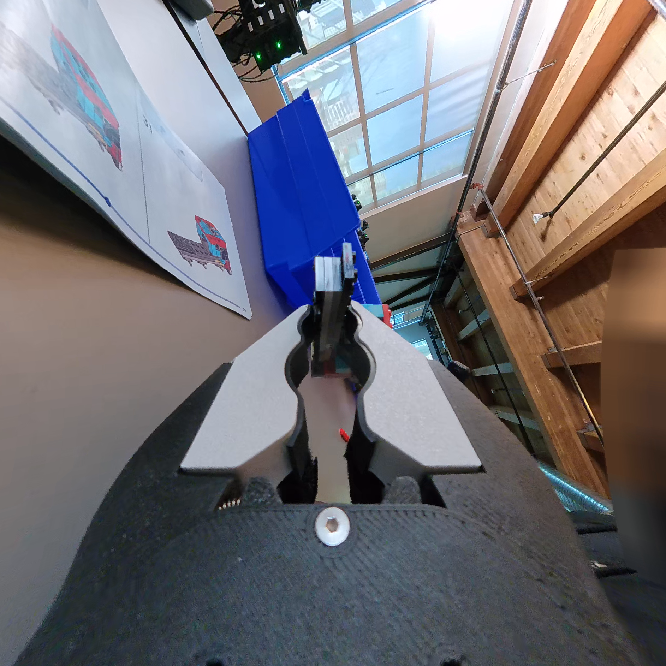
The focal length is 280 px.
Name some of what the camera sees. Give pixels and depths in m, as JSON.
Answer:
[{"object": "open instruction booklet", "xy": [146, 168], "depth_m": 0.146}]

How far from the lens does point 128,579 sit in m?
0.044

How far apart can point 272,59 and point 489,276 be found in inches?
193.16

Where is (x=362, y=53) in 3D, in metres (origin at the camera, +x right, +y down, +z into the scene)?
(0.258, -2.435, 2.492)

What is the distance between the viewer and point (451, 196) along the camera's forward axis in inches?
183.53

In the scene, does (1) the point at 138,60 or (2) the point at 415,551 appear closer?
(2) the point at 415,551

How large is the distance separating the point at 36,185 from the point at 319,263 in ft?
0.323

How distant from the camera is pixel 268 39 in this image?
41.88 inches

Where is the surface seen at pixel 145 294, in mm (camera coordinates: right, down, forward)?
(-83, -17, 125)

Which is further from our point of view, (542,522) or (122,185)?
(122,185)

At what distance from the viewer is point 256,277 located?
26.2 cm

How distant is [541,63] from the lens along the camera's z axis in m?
2.755

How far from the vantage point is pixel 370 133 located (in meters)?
3.272

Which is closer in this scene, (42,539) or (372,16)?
(42,539)

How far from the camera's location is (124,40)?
0.179 meters

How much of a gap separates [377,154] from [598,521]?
4.090 metres

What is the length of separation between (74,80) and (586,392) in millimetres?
5529

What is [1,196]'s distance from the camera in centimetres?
8.4
